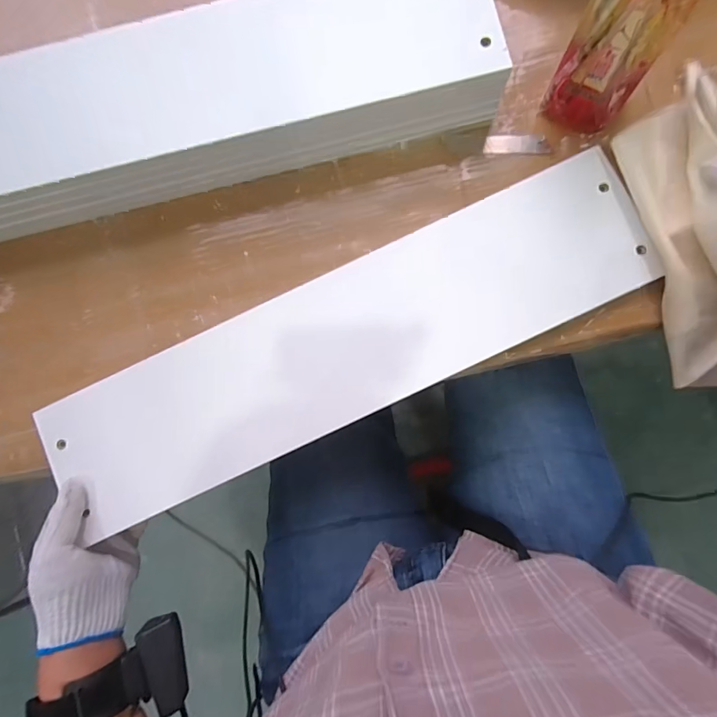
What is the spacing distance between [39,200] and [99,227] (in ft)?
0.25

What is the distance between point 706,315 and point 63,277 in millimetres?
577

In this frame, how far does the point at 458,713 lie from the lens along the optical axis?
215 millimetres

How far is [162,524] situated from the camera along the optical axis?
1030mm

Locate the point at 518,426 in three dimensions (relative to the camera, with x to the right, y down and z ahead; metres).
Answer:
(0.161, 0.069, 0.436)

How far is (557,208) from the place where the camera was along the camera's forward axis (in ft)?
1.26

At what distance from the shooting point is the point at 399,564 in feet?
1.36

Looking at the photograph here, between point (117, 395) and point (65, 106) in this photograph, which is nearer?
point (117, 395)

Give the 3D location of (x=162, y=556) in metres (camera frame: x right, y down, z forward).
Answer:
(-0.464, 0.468, 1.025)

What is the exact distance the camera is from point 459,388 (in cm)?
46.9

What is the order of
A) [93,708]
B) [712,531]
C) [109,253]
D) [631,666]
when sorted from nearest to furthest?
[631,666] → [93,708] → [109,253] → [712,531]

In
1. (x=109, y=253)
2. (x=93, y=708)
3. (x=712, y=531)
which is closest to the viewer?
(x=93, y=708)

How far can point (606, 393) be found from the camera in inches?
46.05

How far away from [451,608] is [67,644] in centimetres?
29.8

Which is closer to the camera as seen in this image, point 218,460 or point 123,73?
point 218,460

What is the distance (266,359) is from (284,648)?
11.23 inches

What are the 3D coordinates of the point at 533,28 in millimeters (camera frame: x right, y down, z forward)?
(178, -337, 441)

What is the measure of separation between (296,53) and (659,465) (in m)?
1.24

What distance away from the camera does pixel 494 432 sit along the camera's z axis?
44.3 centimetres

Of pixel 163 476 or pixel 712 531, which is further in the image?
pixel 712 531

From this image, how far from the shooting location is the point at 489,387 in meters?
0.45

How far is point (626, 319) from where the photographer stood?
15.03 inches

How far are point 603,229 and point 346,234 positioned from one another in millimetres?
227
